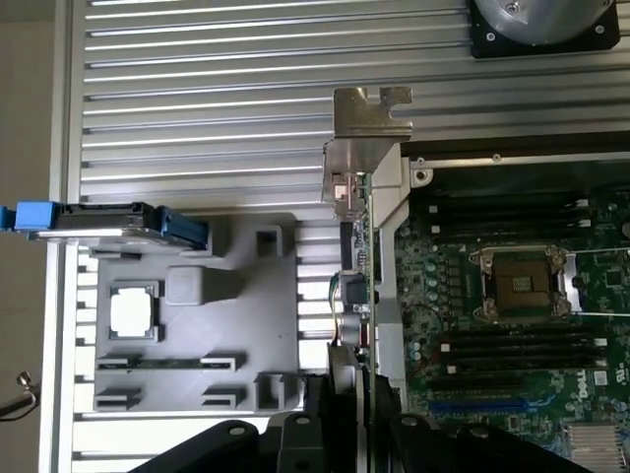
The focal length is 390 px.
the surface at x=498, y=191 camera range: 37.7cm
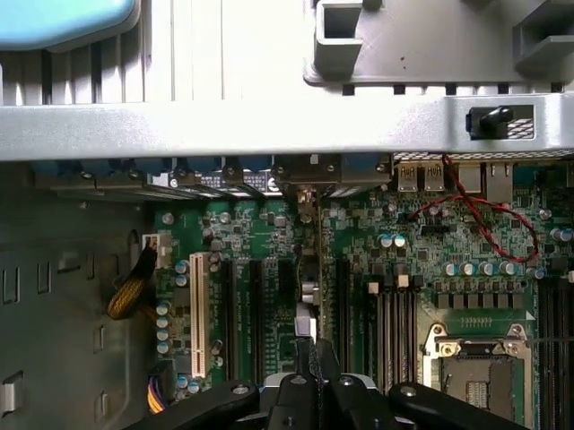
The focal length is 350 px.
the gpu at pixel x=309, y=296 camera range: 19.7cm
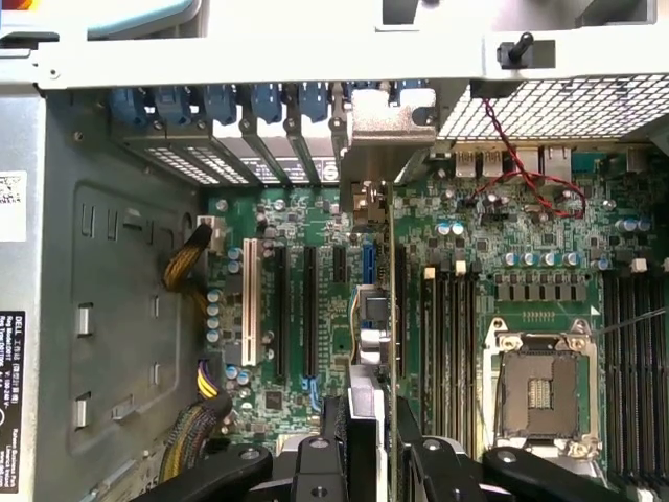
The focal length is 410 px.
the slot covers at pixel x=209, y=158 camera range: 22.2cm
